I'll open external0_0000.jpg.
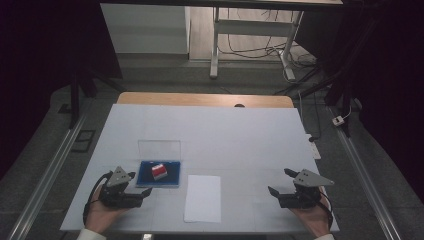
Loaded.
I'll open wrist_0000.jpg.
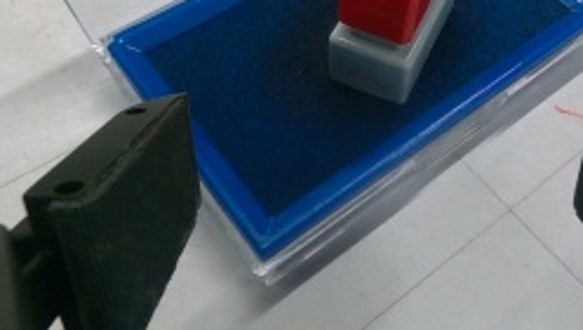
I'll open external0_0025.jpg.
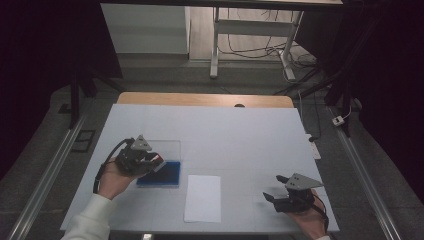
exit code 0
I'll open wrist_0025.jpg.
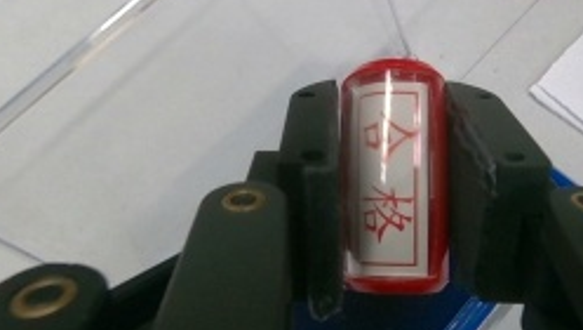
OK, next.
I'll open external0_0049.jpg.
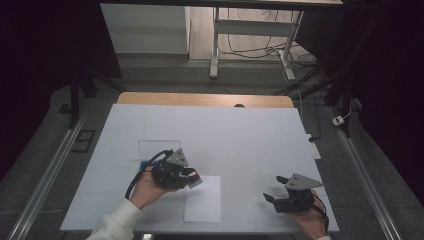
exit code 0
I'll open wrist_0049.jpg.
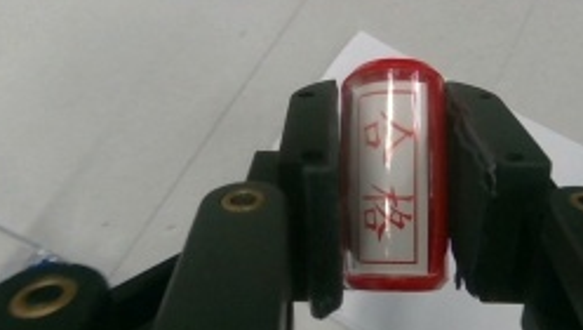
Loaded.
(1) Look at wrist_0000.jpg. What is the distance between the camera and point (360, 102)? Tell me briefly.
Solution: Depth: 142 mm.
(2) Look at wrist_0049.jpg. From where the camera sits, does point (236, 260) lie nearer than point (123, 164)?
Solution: yes
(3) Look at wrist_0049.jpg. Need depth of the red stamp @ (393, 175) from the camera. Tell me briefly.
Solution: Around 100 mm.
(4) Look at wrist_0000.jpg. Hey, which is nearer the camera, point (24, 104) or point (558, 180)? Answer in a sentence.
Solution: Point (558, 180) is closer to the camera.
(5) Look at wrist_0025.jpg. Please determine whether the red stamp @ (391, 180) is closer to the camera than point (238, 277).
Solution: no
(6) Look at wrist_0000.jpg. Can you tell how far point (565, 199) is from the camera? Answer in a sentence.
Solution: It's 139 mm away.
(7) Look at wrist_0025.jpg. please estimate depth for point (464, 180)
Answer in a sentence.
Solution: It's roughly 93 mm from the lens.
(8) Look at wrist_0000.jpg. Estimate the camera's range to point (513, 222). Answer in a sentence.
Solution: I'd estimate 137 mm.
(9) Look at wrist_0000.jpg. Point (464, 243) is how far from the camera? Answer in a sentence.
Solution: That's 135 mm.
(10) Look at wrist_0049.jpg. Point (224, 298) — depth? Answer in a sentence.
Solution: Point (224, 298) sits about 62 mm away.
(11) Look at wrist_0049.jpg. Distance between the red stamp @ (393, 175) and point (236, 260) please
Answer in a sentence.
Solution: My estimate is 43 mm.
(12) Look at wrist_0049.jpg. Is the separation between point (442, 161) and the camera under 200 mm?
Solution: yes
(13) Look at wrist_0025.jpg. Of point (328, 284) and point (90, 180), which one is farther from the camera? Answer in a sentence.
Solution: Point (90, 180) is further.
